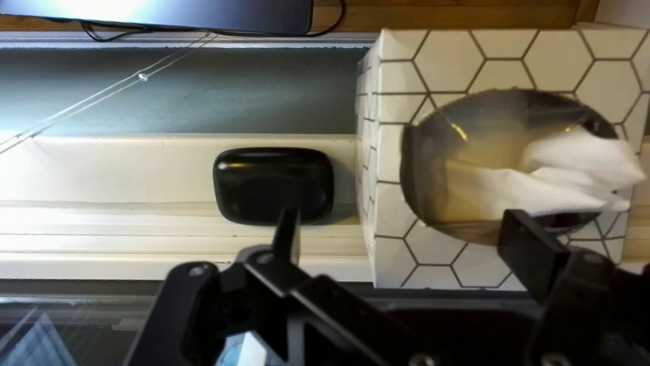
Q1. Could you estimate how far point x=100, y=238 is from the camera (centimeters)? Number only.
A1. 29.0

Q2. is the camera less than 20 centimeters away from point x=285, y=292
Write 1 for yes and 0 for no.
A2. 1

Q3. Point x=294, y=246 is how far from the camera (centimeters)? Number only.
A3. 13.4

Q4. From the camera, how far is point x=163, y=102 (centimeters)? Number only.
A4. 50.8

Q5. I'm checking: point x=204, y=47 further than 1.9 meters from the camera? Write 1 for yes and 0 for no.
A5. 0

